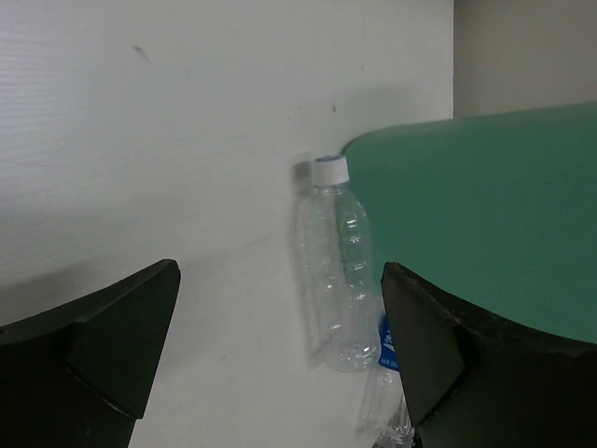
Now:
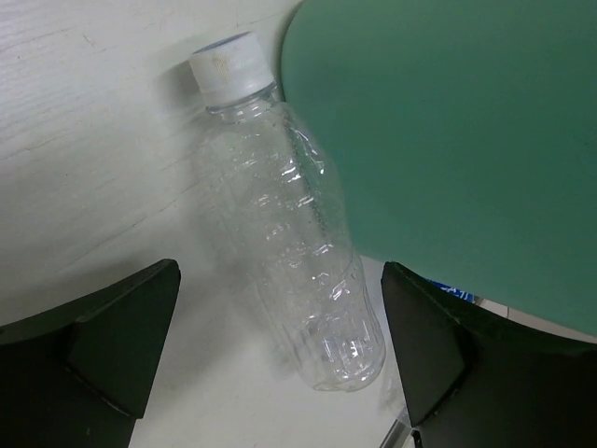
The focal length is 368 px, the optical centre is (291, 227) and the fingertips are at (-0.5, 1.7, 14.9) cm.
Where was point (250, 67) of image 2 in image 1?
[341, 171]
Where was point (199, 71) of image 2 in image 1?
[318, 169]
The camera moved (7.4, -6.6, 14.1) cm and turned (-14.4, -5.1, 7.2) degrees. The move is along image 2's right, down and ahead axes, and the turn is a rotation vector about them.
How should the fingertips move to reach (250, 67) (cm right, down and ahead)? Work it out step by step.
Same point in image 1: (341, 171)
Lens distortion: small
Without the rotation = (341, 171) rotated by (14.4, 5.1, -7.2) degrees = (366, 60)
Disparity in x = 366 - 250 = 116 px
Pixels from centre = 366 - 291 = 75 px
Depth = (focal length * move right - pixels from centre * move ahead) / disparity = (368 * 7.4 - 75 * 14.1) / 116 = (2723.2 - 1057.5) / 116 = 1665.7 / 116 = 14.4 cm
Right of the camera = (x - centre x) * depth / focal length = (250 - 291) * 14.4 / 368 = -1.6 cm
Down from the camera = (y - centre y) * depth / focal length = (67 - 227) * 14.4 / 368 = -6.3 cm
Offset = (right, down, depth) - fingertips = (-1.6, -6.3, 14.4) - (-0.5, 1.7, 14.9) = (-1.1, -8.0, -0.5) cm
Is that point where the fingertips would close? no
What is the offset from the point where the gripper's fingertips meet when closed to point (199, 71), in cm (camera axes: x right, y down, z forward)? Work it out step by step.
Same point in image 1: (318, 169)
Lens distortion: small
Without the rotation = (318, 169) rotated by (14.4, 5.1, -7.2) degrees = (340, 62)
Disparity in x = 340 - 199 = 141 px
Pixels from centre = 340 - 291 = 49 px
Depth = (focal length * move right - pixels from centre * move ahead) / disparity = (368 * 7.4 - 49 * 14.1) / 141 = (2723.2 - 690.9) / 141 = 2032.3 / 141 = 14.4 cm
Right of the camera = (x - centre x) * depth / focal length = (199 - 291) * 14.4 / 368 = -3.6 cm
Down from the camera = (y - centre y) * depth / focal length = (71 - 227) * 14.4 / 368 = -6.1 cm
Offset = (right, down, depth) - fingertips = (-3.6, -6.1, 14.4) - (-0.5, 1.7, 14.9) = (-3.1, -7.8, -0.5) cm
Is that point where the fingertips would close? no
